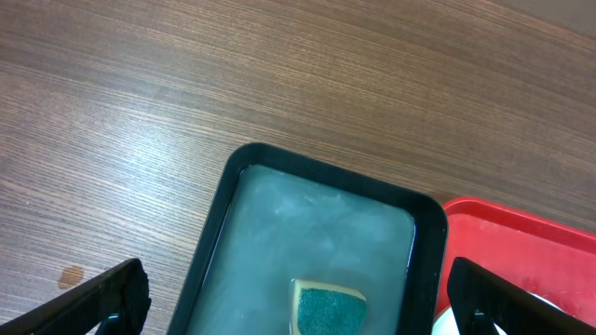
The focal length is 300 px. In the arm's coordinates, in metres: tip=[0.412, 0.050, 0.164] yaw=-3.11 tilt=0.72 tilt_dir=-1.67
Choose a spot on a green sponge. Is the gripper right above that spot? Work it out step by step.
Green sponge: pixel (330, 305)
Where the gripper would land: (274, 257)
Gap right in the image ≈ 0.042 m
Gap up in the image ≈ -0.034 m
Image right, in the arm's axes = (cos(yaw), sin(yaw)) = (cos(-3.11), sin(-3.11)) = (-1.000, -0.032)
Image up, in the arm's axes = (-sin(yaw), cos(yaw)) = (0.032, -1.000)
Move = gap right · image right + gap up · image up = 0.042 · (-1.000, -0.032) + (-0.034) · (0.032, -1.000) = (-0.043, 0.033) m
New position = tip + move = (0.412, 0.050) + (-0.043, 0.033) = (0.369, 0.083) m
Distance to move = √((-0.043)² + 0.033²) = 0.054 m
Lined up (within 0.02 m)? 0.054 ≥ 0.02, so no
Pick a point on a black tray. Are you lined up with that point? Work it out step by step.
Black tray: pixel (255, 154)
Where the gripper would land: (274, 257)
Gap right in the image ≈ -0.019 m
Gap up in the image ≈ 0.085 m
Image right, in the arm's axes = (cos(yaw), sin(yaw)) = (cos(-3.11), sin(-3.11)) = (-1.000, -0.032)
Image up, in the arm's axes = (-sin(yaw), cos(yaw)) = (0.032, -1.000)
Move = gap right · image right + gap up · image up = -0.019 · (-1.000, -0.032) + 0.085 · (0.032, -1.000) = (0.022, -0.084) m
New position = tip + move = (0.412, 0.050) + (0.022, -0.084) = (0.434, -0.034) m
Distance to move = √(0.022² + (-0.084)²) = 0.087 m
Lined up (within 0.02 m)? 0.087 ≥ 0.02, so no
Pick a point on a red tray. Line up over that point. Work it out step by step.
Red tray: pixel (536, 251)
Where the gripper would land: (274, 257)
Gap right in the image ≈ 0.254 m
Gap up in the image ≈ 0.006 m
Image right, in the arm's axes = (cos(yaw), sin(yaw)) = (cos(-3.11), sin(-3.11)) = (-1.000, -0.032)
Image up, in the arm's axes = (-sin(yaw), cos(yaw)) = (0.032, -1.000)
Move = gap right · image right + gap up · image up = 0.254 · (-1.000, -0.032) + 0.006 · (0.032, -1.000) = (-0.254, -0.014) m
New position = tip + move = (0.412, 0.050) + (-0.254, -0.014) = (0.158, 0.036) m
Distance to move = √((-0.254)² + (-0.014)²) = 0.254 m
Lined up already (within 0.02 m)? 0.254 ≥ 0.02, so no
